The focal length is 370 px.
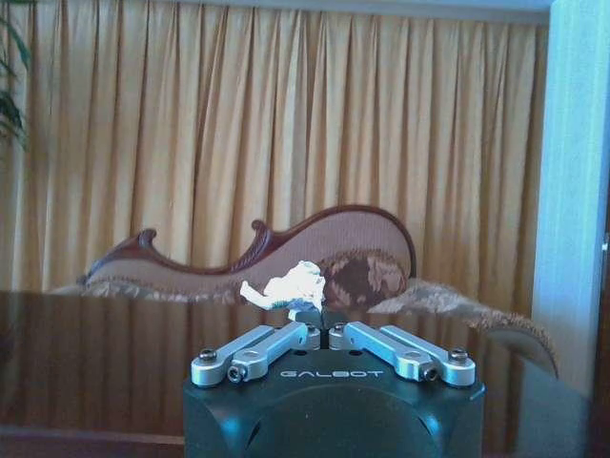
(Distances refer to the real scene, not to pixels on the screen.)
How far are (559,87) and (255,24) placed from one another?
182.2 cm

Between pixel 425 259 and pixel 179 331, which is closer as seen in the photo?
pixel 179 331

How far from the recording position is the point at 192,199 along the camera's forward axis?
2406 mm

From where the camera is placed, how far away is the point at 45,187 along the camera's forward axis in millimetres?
2406

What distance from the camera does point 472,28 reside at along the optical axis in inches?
97.41

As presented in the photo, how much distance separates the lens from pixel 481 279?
2.438 m

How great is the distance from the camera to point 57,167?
2.409 m

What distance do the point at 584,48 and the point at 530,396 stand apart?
6.817ft

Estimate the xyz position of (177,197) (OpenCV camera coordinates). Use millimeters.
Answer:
(-802, -219, 2428)

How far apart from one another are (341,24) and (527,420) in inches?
102.36

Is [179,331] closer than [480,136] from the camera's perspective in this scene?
Yes

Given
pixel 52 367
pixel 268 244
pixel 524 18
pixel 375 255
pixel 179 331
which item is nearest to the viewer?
pixel 52 367

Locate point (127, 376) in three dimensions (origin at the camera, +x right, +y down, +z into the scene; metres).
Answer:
(-0.186, 0.155, 0.396)

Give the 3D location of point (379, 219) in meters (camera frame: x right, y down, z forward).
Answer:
(0.401, -0.060, 1.901)

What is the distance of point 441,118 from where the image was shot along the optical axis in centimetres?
247.1

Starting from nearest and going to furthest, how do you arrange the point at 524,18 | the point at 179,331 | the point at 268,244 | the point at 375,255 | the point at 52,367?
the point at 52,367, the point at 179,331, the point at 375,255, the point at 268,244, the point at 524,18

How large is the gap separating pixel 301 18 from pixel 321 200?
119.0 centimetres

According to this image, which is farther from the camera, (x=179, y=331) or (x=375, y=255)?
(x=375, y=255)

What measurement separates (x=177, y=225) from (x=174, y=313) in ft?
6.222

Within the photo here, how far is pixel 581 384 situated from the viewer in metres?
1.655

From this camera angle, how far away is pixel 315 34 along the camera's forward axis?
245.1 centimetres

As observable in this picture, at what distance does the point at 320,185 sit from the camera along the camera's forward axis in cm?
246.9

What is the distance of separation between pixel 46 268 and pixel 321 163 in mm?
1899
